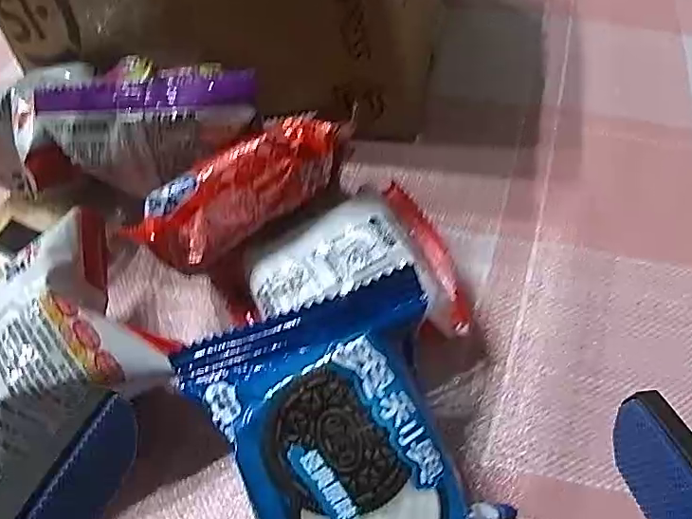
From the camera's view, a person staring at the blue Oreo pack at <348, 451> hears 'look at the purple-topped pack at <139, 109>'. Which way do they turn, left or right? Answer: Left.
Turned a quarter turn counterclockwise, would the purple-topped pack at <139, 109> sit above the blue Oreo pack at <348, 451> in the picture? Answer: No.
